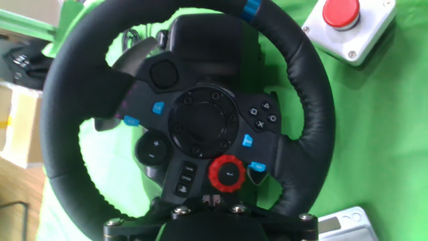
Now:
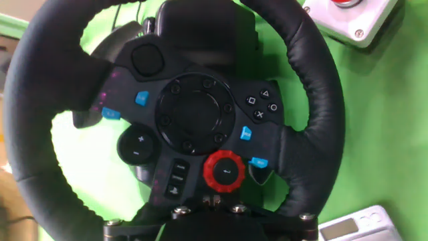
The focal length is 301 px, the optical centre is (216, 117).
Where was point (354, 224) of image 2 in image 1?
[337, 222]
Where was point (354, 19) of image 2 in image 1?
[348, 41]
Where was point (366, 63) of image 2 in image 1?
[357, 78]
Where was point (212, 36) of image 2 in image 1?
[219, 46]
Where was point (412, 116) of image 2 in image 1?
[395, 129]
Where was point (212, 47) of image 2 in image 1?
[219, 56]
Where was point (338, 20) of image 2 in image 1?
[333, 41]
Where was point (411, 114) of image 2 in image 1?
[394, 127]
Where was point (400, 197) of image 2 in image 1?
[380, 200]
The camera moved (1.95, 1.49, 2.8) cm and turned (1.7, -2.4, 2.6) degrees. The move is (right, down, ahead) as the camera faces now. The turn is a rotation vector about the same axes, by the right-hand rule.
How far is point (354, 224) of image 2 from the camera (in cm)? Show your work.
Match in image 1: (337, 222)
Lens distortion: small
Corrected for the turn = (337, 222) rotated by (-1.7, 2.4, -2.6) degrees = (358, 228)
Parallax in x = 358 - 354 = 4 px, too small to triangulate
Estimated depth ≈ 32.4 cm
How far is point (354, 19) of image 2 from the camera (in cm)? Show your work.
Match in image 1: (348, 41)
Lens distortion: small
Corrected for the turn = (348, 41) rotated by (-1.7, 2.4, -2.6) degrees = (359, 43)
Parallax in y = 43 - 19 = 24 px
Pixels from centre = 43 - 117 = -74 px
Depth = (focal length · move down - pixels from centre · move ahead) / parallax = (301 · 1.49 - (-74) · 2.8) / 24 = (448.49 - (-207.2)) / 24 = 655.69 / 24 = 27.3 cm
